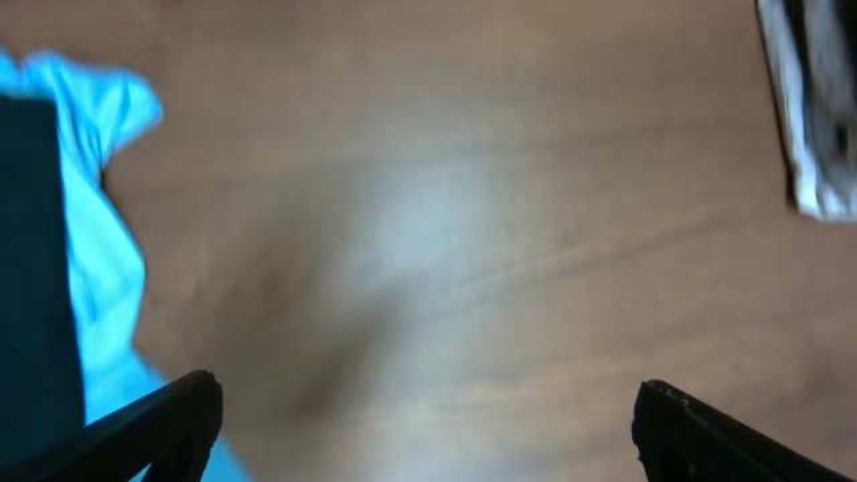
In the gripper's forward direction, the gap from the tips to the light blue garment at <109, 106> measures 27.9 centimetres.
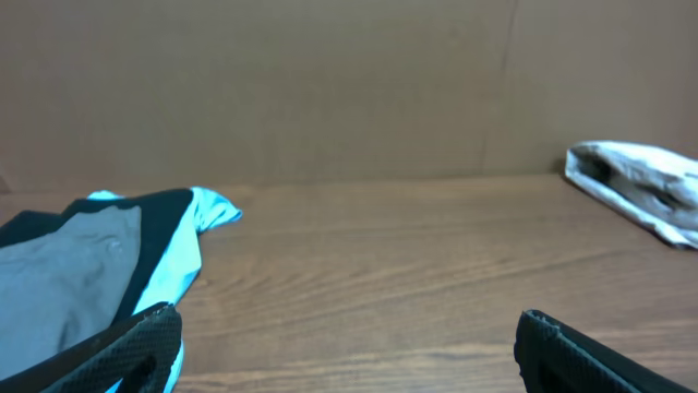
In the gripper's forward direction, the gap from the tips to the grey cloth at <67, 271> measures 19.5 centimetres.
